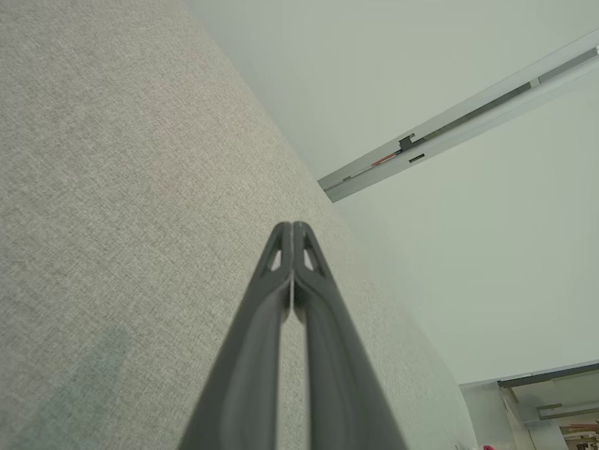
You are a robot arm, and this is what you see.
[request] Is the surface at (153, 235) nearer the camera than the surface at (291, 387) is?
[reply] yes
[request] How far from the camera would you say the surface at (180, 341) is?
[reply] about 17.0 cm
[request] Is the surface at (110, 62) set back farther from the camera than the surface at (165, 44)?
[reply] no
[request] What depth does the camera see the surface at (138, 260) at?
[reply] about 16.6 cm
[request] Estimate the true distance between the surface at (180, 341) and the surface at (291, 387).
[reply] about 10.1 cm
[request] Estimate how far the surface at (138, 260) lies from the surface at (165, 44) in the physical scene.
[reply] about 21.9 cm
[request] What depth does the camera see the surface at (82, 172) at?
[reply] about 15.7 cm
